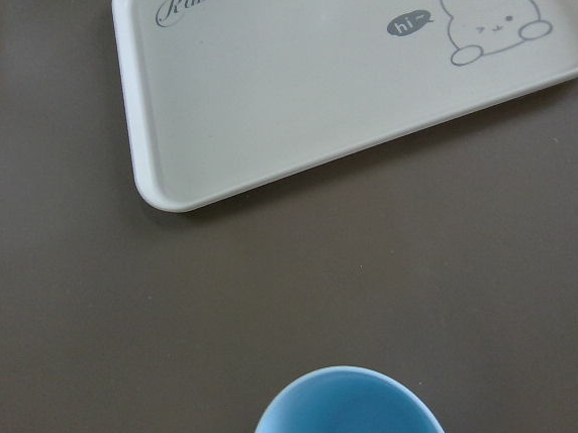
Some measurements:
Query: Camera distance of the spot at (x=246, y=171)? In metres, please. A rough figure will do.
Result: 0.31 m
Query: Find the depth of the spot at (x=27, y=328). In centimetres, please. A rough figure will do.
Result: 32 cm
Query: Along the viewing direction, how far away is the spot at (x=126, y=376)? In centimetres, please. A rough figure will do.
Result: 29 cm
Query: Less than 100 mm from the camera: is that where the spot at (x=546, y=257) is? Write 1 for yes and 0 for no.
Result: 0
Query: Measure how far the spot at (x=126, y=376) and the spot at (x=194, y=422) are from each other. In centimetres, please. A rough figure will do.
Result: 5 cm
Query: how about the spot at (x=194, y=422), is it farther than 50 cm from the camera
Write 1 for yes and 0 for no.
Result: 0
